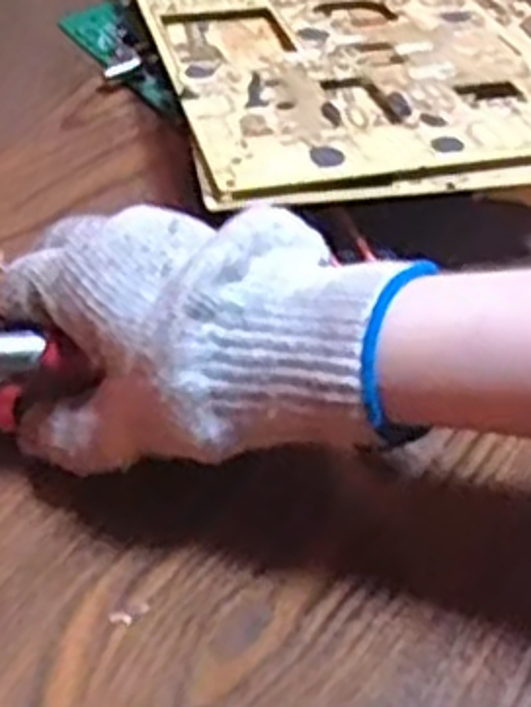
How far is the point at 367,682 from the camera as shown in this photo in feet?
1.18

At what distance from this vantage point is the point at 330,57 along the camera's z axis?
54.0cm

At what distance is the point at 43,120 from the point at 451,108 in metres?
0.20

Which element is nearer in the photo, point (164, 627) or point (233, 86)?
point (164, 627)

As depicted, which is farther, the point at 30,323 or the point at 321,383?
the point at 30,323

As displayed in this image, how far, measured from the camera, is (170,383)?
1.175 feet

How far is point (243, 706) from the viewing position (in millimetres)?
354

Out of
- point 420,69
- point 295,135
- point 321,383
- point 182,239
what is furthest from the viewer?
point 420,69

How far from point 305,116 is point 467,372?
198 mm

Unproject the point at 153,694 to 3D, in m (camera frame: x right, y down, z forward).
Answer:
(-0.031, 0.095, 0.359)

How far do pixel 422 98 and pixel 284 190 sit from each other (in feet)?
0.31

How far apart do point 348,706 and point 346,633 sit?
0.074 feet

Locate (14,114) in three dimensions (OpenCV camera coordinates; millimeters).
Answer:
(-121, -116, 586)

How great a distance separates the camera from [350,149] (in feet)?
1.54

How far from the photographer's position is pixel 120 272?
36.9 centimetres

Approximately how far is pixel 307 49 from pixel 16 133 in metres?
0.14

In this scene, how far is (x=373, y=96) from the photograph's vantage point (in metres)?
0.52

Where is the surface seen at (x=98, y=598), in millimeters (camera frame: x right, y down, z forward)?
(-50, 73, 382)

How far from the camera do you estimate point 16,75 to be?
0.62 meters

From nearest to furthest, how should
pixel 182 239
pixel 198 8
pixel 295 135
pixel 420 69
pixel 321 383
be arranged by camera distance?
1. pixel 321 383
2. pixel 182 239
3. pixel 295 135
4. pixel 420 69
5. pixel 198 8

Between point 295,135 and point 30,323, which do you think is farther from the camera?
point 295,135

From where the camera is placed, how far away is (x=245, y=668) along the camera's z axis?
36.3 cm

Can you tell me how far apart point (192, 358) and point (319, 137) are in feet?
0.50
